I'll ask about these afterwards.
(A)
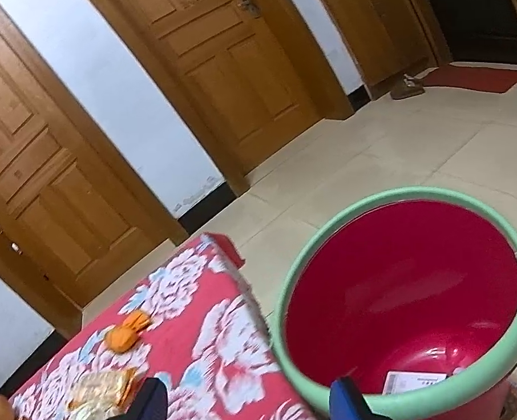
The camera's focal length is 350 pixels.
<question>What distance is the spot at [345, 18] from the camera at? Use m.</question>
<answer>2.03 m</answer>
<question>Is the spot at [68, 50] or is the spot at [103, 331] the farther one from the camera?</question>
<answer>The spot at [68, 50]</answer>
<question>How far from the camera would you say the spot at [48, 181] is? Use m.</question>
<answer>1.81 m</answer>
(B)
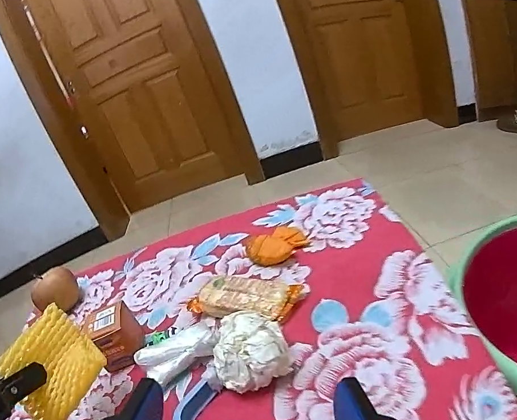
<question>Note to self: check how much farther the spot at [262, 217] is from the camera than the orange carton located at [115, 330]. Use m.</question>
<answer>0.19 m</answer>
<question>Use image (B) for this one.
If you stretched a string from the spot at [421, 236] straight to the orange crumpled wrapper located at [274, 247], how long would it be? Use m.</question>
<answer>1.02 m</answer>
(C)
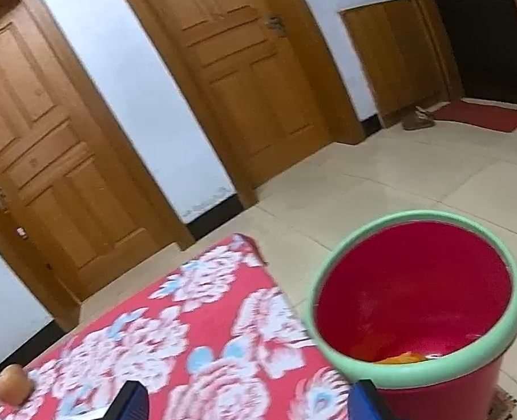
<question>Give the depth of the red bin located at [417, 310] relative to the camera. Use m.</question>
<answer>0.46 m</answer>
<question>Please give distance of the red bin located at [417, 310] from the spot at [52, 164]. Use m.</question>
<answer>2.05 m</answer>
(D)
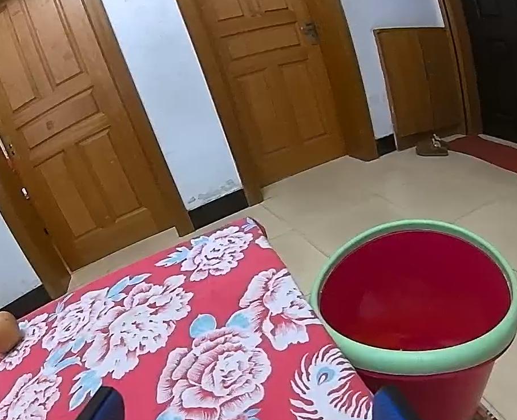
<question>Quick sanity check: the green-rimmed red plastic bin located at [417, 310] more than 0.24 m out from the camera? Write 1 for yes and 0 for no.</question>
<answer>1</answer>
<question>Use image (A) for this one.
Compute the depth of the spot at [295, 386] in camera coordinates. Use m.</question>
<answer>0.23 m</answer>
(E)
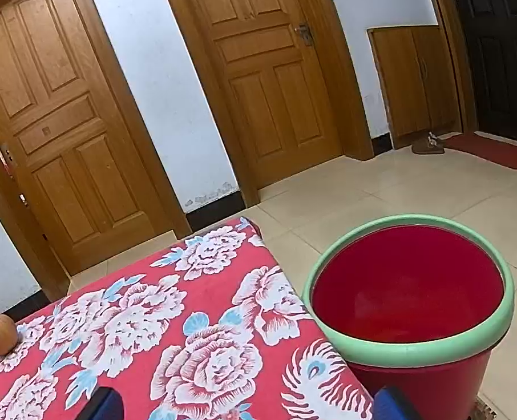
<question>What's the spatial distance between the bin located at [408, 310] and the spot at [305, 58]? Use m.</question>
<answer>2.15 m</answer>
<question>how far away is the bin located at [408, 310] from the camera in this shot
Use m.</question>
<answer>0.47 m</answer>
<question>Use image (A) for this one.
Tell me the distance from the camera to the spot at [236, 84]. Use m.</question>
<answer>2.13 m</answer>
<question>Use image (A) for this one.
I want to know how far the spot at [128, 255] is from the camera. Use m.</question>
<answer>2.08 m</answer>
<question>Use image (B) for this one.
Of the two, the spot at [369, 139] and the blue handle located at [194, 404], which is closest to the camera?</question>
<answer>The blue handle located at [194, 404]</answer>
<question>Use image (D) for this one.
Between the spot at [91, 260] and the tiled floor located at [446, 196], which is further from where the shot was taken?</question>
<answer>The spot at [91, 260]</answer>
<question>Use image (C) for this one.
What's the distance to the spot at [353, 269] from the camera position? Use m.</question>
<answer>0.44 m</answer>
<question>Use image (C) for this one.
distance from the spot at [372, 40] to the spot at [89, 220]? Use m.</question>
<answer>2.20 m</answer>
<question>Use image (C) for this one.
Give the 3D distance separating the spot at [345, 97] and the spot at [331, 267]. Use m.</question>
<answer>2.01 m</answer>
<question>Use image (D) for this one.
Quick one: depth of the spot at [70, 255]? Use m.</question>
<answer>2.07 m</answer>
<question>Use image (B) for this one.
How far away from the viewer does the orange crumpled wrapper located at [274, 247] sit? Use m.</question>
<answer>0.37 m</answer>
